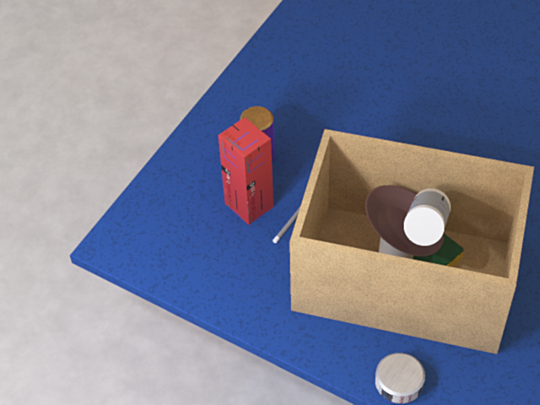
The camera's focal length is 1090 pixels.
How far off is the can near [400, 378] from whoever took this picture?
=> ~1.88 m.
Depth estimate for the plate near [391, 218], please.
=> ~1.99 m.
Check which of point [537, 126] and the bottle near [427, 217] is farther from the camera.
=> Point [537, 126].
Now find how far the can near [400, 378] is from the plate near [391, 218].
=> ~0.29 m.
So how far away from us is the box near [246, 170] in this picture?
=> ~2.01 m.
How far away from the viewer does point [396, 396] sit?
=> ~1.87 m.
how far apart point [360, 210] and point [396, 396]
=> ~0.41 m.
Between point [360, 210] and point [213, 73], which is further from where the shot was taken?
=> Point [213, 73].
